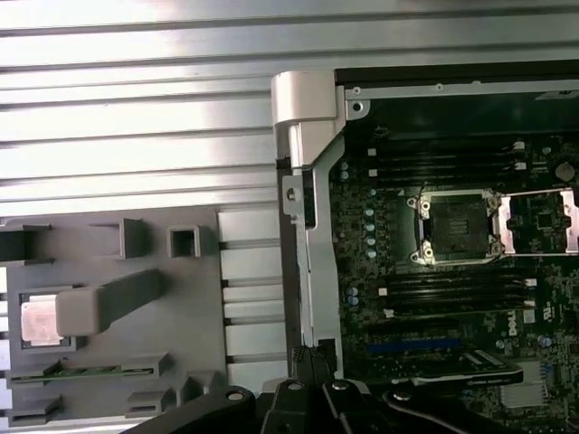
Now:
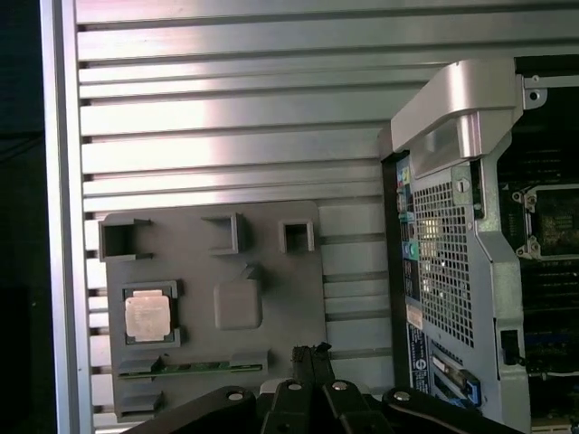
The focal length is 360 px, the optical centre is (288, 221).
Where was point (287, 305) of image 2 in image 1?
[185, 309]
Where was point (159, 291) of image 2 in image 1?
[54, 296]
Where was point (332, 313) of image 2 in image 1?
[232, 317]
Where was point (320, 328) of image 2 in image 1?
[218, 332]
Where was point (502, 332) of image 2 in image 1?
[320, 340]
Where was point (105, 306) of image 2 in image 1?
[6, 311]
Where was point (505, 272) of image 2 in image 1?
[323, 282]
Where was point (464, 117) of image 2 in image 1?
[292, 128]
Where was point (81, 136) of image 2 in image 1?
out of view
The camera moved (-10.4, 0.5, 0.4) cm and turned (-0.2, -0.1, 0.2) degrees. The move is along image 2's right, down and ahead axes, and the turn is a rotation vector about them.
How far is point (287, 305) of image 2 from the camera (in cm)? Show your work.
Match in image 1: (185, 309)
Lens distortion: small
Without the rotation = (185, 309) rotated by (0.2, 0.1, -0.2) degrees = (186, 308)
Parallax in x = 186 − 287 = -101 px
Pixels from centre = 186 − 288 = -102 px
Depth = (focal length × move right − pixels from centre × move ahead) / parallax = (360 × (-10.4) − (-102) × 0.4) / (-101) = (-3744 − (-40.8)) / (-101) = -3703.2 / (-101) = 36.7 cm
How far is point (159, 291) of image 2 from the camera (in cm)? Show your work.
Match in image 1: (54, 296)
Lens distortion: small
Without the rotation = (54, 296) rotated by (0.2, 0.1, -0.2) degrees = (55, 295)
Parallax in x = 55 − 159 = -104 px
Pixels from centre = 55 − 288 = -233 px
Depth = (focal length × move right − pixels from centre × move ahead) / parallax = (360 × (-10.4) − (-233) × 0.4) / (-104) = (-3744 − (-93.2)) / (-104) = -3650.8 / (-104) = 35.1 cm
